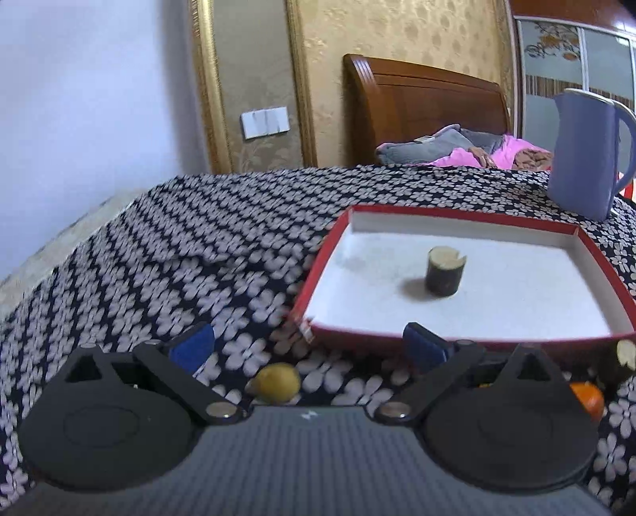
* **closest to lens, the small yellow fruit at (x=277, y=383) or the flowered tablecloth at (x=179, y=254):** small yellow fruit
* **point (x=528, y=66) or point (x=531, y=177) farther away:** point (x=528, y=66)
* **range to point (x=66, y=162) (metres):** 0.629
